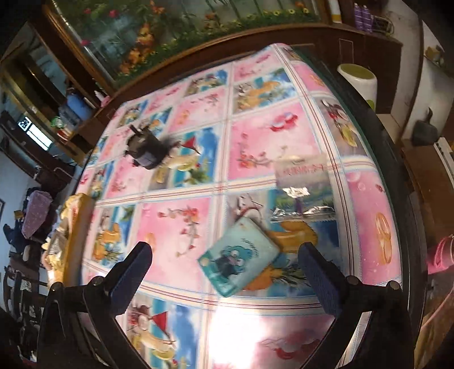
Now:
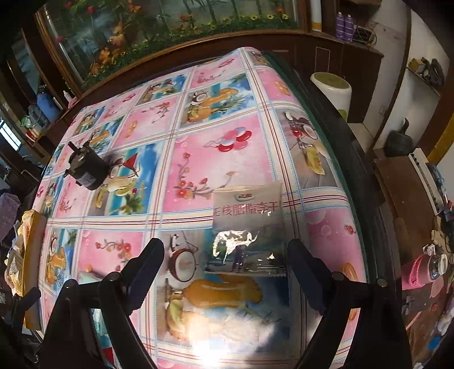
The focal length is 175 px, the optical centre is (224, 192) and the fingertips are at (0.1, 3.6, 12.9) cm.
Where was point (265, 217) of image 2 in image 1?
[316, 176]
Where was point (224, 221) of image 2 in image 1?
[284, 181]
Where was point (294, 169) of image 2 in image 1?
[334, 143]
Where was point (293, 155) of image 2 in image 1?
[332, 132]
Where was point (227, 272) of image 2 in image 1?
[290, 220]
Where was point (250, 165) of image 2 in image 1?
[299, 141]
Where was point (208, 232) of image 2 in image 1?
[271, 192]
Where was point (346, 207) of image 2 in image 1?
[375, 172]
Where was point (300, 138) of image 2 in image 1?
[335, 119]
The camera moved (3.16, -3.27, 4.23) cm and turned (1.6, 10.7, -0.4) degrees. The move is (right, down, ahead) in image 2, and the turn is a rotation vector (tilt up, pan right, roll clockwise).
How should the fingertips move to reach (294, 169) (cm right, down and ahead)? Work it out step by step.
Same point in image 1: (334, 143)
Lens distortion: too large to triangulate
Estimated depth ≈ 16.1 cm
Right of the camera ≈ 6.8 cm
Down from the camera ≈ -2.2 cm
Offset = (right, down, depth) - fingertips = (6.8, -2.2, 16.1) - (0.1, 3.6, 12.9) = (6.7, -5.8, 3.2) cm
Would the fingertips close on that exact spot? no
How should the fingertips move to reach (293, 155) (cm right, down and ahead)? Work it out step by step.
Same point in image 1: (332, 132)
Lens distortion: too large to triangulate
Estimated depth ≈ 16.9 cm
Right of the camera ≈ 7.1 cm
Down from the camera ≈ -3.9 cm
Offset = (right, down, depth) - fingertips = (7.1, -3.9, 16.9) - (0.1, 3.6, 12.9) = (7.0, -7.5, 4.0) cm
Would the fingertips close on that exact spot? no
